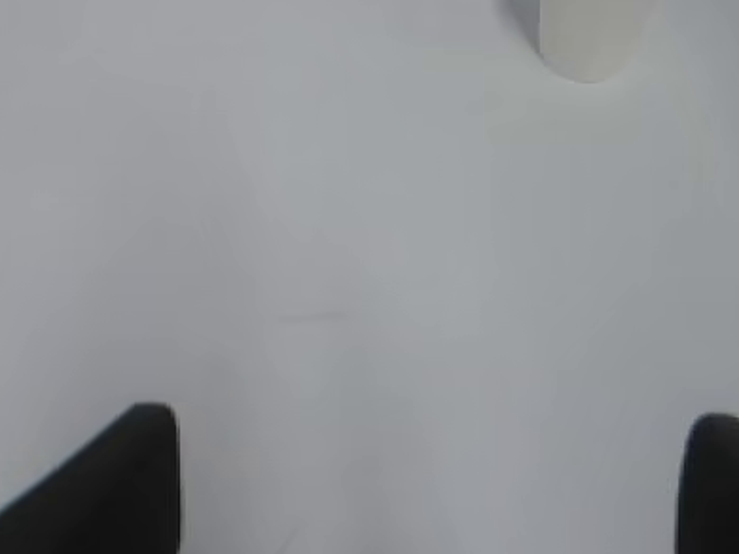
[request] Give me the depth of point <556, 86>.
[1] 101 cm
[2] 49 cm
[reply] 2
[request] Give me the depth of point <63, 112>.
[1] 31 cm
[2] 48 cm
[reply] 2
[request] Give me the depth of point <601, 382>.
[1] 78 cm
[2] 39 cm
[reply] 2
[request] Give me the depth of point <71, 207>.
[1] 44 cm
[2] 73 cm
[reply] 1
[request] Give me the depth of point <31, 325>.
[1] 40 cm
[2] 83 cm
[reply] 1
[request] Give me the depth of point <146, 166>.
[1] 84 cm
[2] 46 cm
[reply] 2
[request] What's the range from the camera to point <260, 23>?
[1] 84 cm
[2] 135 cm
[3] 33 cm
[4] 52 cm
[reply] 4
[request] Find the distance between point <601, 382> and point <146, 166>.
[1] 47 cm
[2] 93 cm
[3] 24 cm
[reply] 3
